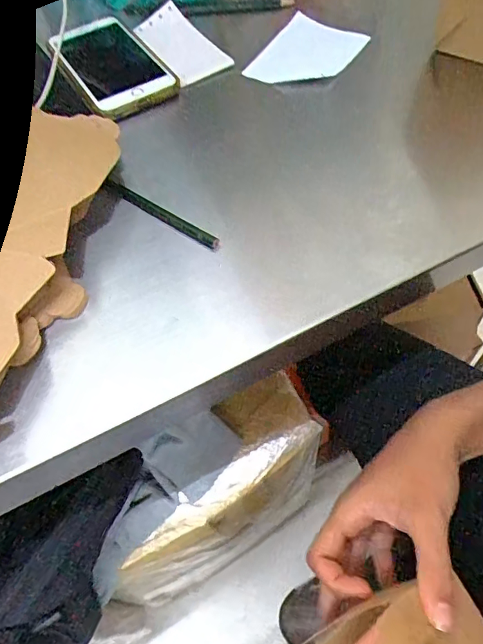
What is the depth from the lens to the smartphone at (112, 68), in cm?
46.5
